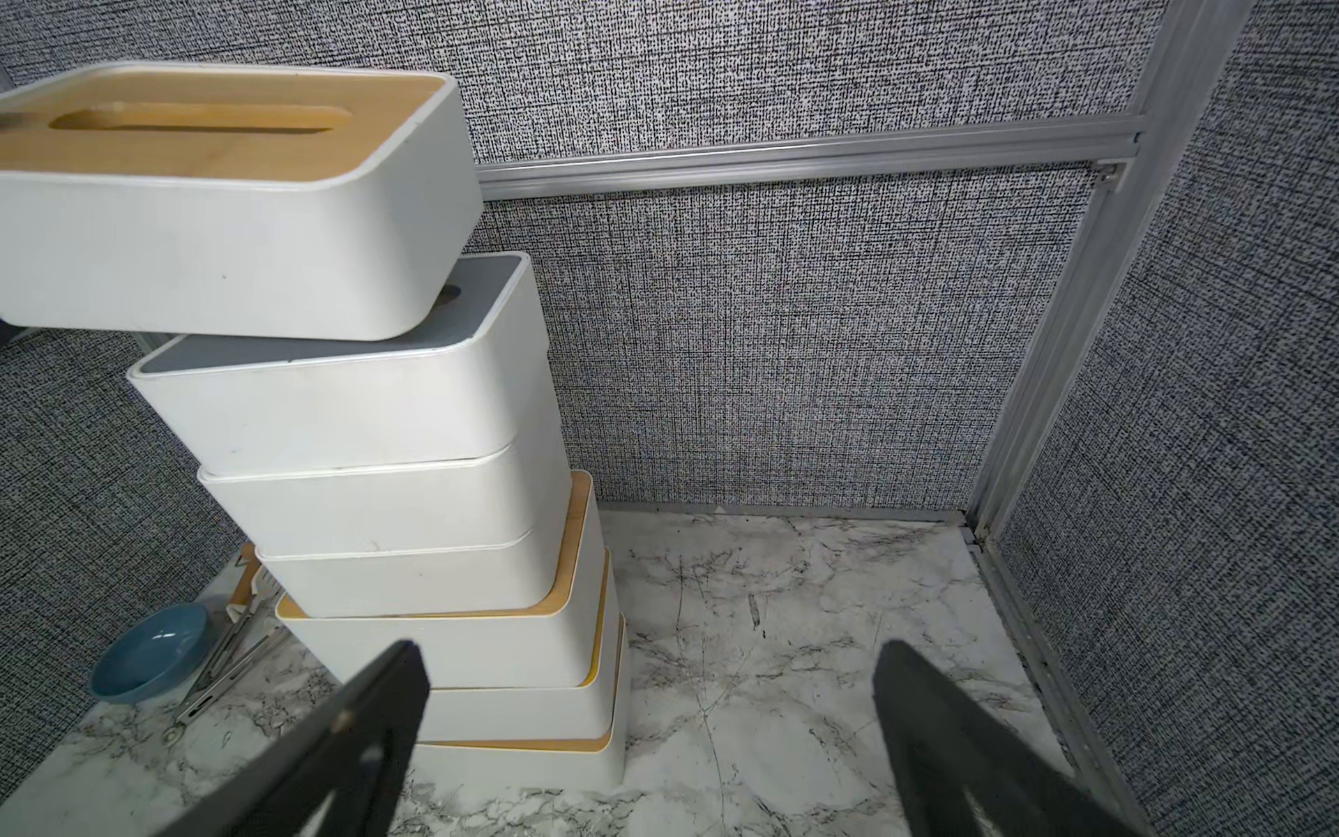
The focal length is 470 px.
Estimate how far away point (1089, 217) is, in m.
0.44
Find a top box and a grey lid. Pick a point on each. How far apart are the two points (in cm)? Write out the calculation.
Top box: pixel (258, 201), depth ≈ 17.3 cm
Grey lid: pixel (481, 274), depth ≈ 27.5 cm
Gap across the image ≈ 4.5 cm
Depth gap = 27.5 - 17.3 = 10.2 cm
Total distance = sqrt(gap across the image^2 + depth gap^2) = sqrt(4.5^2 + 10.2^2) = 11.1 cm
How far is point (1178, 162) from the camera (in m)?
0.40
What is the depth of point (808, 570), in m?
0.65
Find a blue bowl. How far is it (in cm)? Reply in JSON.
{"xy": [155, 655], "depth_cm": 61.8}
